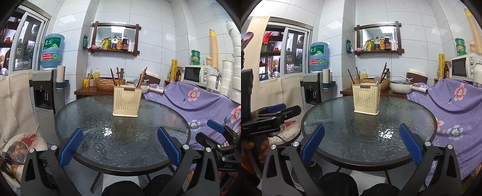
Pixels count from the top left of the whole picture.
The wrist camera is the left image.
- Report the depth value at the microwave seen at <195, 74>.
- Approximately 79.8 centimetres.
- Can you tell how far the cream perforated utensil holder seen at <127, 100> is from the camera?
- The cream perforated utensil holder seen at <127, 100> sits about 45.1 centimetres away.
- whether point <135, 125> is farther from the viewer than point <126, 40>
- No
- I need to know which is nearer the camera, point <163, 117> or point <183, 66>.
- Point <163, 117>.
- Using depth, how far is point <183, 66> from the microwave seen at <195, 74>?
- About 40.1 centimetres, straight-line.
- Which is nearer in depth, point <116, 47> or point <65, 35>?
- That would be point <65, 35>.
